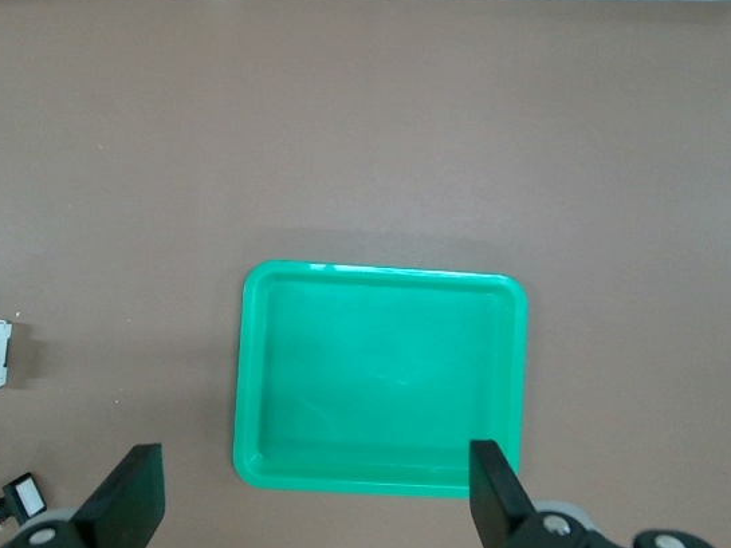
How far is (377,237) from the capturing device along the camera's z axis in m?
0.632

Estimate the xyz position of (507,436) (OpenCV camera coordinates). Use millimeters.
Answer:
(168, 192, 622)

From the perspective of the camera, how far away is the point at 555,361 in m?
0.643

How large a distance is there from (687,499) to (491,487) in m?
0.680

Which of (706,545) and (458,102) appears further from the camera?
(458,102)

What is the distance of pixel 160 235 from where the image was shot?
61.8 cm

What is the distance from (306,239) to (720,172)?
0.525 m

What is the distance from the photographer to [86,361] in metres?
0.612

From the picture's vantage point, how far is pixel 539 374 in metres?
0.642

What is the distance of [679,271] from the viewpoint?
25.68 inches

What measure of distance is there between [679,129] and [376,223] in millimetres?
400

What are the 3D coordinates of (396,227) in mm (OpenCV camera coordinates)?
(37, -57, 633)

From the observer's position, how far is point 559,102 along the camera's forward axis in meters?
0.645

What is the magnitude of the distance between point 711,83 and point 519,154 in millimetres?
263

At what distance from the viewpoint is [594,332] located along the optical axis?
2.120 feet

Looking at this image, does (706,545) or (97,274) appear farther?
(97,274)

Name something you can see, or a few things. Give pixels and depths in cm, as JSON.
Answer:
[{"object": "green tray", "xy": [381, 382], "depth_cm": 63.1}]
